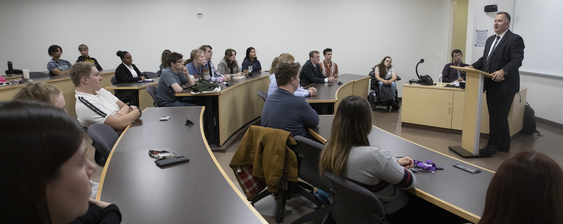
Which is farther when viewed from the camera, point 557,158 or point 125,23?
point 125,23

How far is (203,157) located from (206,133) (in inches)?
110

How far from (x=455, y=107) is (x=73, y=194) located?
201 inches

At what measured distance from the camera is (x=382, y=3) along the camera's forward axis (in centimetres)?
790

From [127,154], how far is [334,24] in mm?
6816

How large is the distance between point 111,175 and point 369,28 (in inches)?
290

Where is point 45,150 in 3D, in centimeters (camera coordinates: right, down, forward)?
(-36, 6, 51)

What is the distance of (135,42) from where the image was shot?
26.2ft

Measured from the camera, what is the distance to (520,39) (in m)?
3.55

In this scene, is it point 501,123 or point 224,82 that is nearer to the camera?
point 501,123

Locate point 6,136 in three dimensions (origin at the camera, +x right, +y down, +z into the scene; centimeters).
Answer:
(-41, 4, 49)

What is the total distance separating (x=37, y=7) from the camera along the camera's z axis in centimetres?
782

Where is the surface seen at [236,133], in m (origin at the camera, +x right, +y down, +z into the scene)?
(-0.69, 0.32, 5.08)

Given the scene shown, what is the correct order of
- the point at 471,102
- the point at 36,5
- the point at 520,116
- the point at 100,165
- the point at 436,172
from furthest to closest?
the point at 36,5, the point at 520,116, the point at 471,102, the point at 100,165, the point at 436,172

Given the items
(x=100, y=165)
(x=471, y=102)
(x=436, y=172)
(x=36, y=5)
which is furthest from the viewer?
(x=36, y=5)

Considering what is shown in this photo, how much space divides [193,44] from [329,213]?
22.1 feet

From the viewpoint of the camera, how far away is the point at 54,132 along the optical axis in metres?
0.53

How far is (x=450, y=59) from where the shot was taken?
735 centimetres

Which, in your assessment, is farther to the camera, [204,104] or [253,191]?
[204,104]

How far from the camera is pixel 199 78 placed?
5.07m

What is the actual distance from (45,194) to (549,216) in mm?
1196

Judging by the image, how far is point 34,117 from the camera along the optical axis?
1.69 ft

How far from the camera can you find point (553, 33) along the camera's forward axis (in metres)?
4.93
